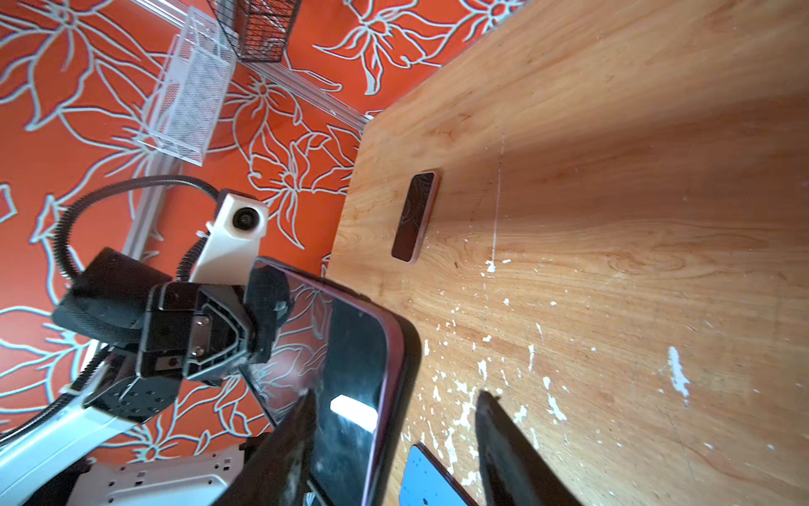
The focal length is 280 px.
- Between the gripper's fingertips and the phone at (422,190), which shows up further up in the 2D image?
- The phone at (422,190)
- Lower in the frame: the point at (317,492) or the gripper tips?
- The point at (317,492)
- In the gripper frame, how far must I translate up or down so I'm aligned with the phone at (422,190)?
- Down: 2.1 in
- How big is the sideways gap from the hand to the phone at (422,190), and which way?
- Right: 2.0 in
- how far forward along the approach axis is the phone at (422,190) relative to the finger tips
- 16.1 in
